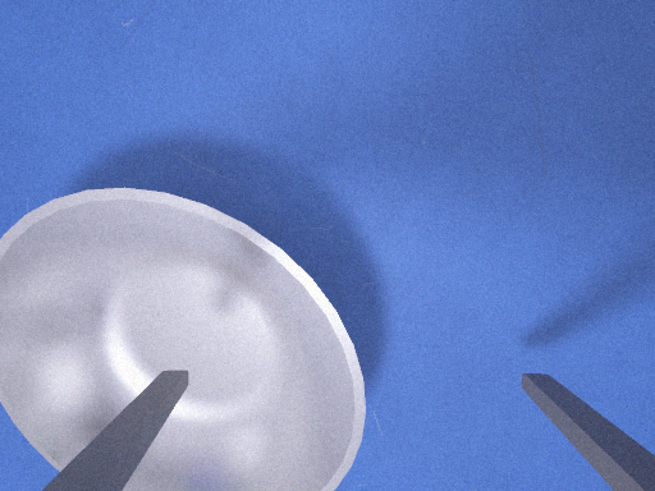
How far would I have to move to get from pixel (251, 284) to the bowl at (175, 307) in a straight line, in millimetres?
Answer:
Best guess: 31 mm.
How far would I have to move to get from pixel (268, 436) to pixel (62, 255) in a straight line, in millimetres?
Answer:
Best guess: 95 mm.
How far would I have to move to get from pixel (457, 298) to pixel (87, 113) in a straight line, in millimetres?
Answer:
Best guess: 133 mm.
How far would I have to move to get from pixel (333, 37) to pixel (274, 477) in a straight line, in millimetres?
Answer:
Best guess: 145 mm.
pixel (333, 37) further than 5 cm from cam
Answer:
yes
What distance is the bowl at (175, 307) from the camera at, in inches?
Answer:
The camera is 5.9 in from the bowl at (175, 307).
